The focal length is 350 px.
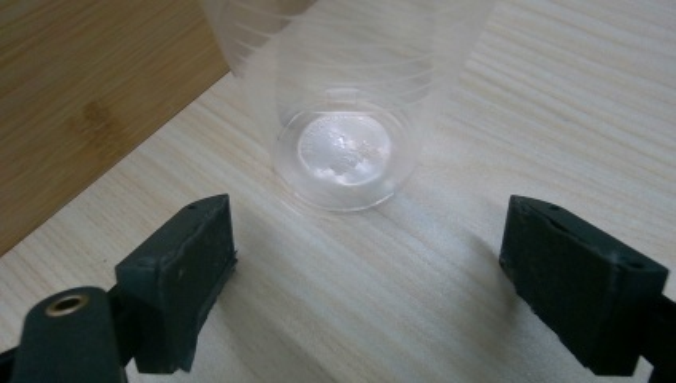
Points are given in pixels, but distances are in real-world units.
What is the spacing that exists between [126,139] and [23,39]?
4.1 cm

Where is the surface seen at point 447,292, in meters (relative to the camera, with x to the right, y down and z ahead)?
(0.031, 0.029, 0.098)

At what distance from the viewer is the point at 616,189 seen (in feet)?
0.378

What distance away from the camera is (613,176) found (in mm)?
118

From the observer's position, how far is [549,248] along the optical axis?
2.92 inches

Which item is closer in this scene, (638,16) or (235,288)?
(235,288)

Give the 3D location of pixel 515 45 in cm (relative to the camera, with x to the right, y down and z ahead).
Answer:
(7.7, -6.3, 15.0)

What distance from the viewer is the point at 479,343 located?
91 millimetres

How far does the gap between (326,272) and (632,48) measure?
0.535 ft

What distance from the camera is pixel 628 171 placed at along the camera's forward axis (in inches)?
4.67

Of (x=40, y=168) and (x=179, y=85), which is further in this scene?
(x=179, y=85)

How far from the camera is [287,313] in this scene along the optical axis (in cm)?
9.6

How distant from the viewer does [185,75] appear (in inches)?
4.92

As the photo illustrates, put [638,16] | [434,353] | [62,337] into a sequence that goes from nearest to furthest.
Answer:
1. [62,337]
2. [434,353]
3. [638,16]

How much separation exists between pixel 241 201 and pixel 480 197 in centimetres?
7.8

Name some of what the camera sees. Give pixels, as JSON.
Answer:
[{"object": "cup", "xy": [346, 152]}]

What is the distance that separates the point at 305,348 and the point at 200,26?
0.360 feet

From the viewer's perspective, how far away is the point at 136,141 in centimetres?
12.2
